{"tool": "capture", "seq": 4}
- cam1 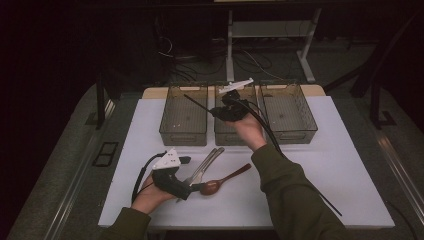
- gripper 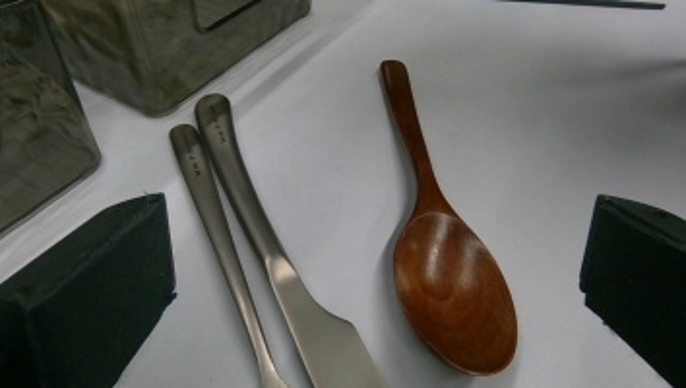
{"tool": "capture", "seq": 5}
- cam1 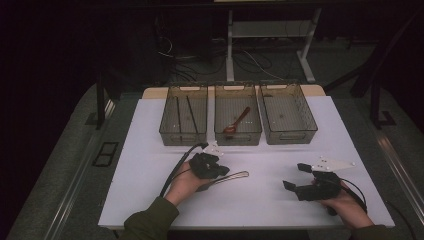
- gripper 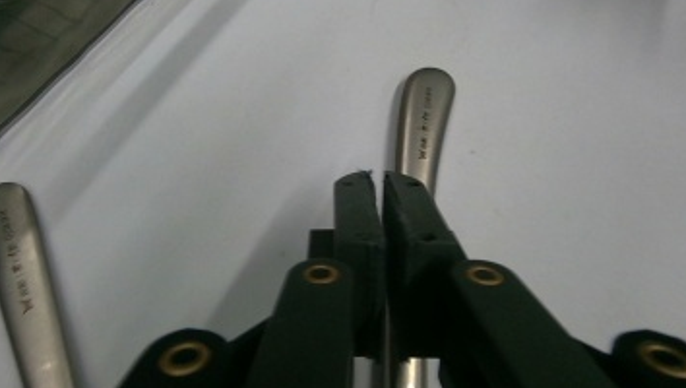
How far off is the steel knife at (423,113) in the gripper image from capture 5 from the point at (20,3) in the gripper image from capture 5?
~4.7in

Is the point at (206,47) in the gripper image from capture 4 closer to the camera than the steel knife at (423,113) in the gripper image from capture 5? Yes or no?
No

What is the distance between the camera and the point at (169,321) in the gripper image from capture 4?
~5.7in

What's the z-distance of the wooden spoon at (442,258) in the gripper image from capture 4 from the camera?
~6.2in

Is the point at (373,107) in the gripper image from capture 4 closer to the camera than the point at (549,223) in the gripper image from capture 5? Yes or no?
No

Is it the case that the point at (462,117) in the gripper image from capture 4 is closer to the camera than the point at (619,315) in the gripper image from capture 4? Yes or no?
No

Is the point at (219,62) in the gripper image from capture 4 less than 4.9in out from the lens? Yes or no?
No

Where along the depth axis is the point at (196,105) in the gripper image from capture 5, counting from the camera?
~5.3in

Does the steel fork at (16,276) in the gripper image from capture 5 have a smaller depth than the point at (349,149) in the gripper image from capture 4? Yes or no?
Yes

